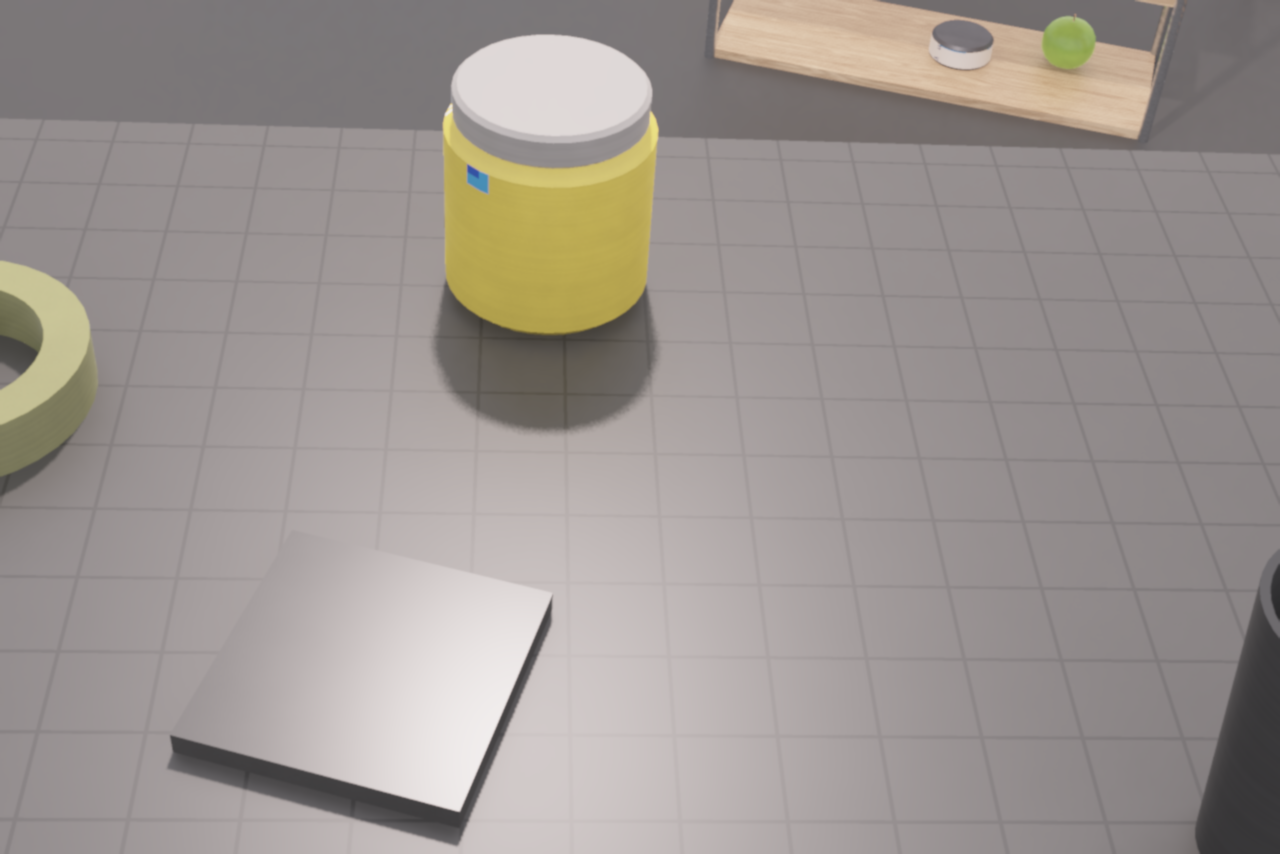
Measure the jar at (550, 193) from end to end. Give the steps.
Actual size ≈ 12.2 cm
Edge pixels: (550, 35), (550, 334)
Size in the image = 334 - 35 = 299 px
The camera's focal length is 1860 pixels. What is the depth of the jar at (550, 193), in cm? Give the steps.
Depth = focal length * actual size / size in the image = 1860 * 12.2 / 299 = 75.9 cm
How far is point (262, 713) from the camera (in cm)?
60.3
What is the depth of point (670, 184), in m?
0.86
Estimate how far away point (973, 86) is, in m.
2.51
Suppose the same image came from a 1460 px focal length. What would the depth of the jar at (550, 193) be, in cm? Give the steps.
Depth = focal length * actual size / size in the image = 1460 * 12.2 / 299 = 59.6 cm
